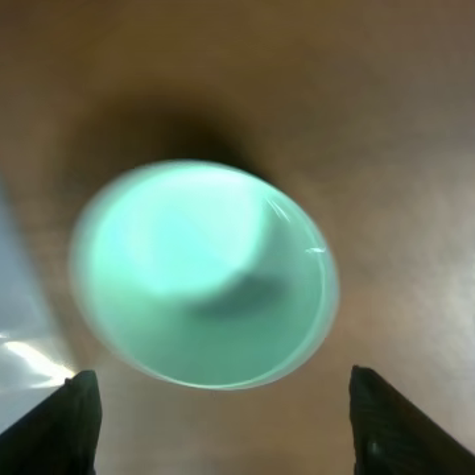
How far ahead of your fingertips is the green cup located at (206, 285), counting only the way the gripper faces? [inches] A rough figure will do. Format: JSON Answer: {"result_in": 6}
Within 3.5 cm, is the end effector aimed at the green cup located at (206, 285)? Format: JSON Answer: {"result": false}
